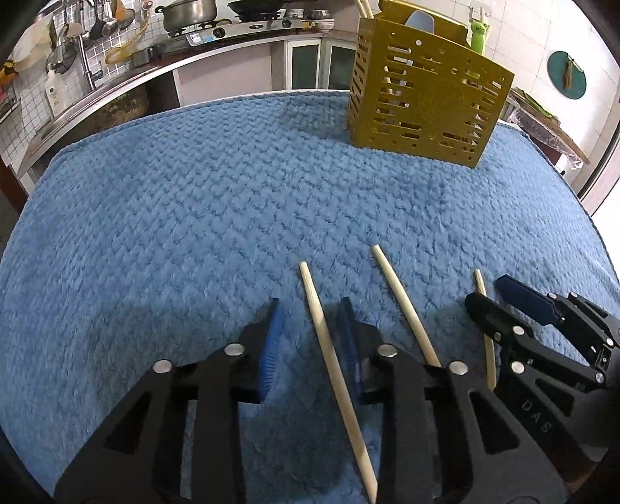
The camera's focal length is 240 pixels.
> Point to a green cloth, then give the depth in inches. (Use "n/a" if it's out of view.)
n/a
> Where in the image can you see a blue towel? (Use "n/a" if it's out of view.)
(193, 218)
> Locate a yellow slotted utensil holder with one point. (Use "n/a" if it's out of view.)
(426, 100)
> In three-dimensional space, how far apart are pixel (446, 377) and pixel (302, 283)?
The distance is about 3.6 in.
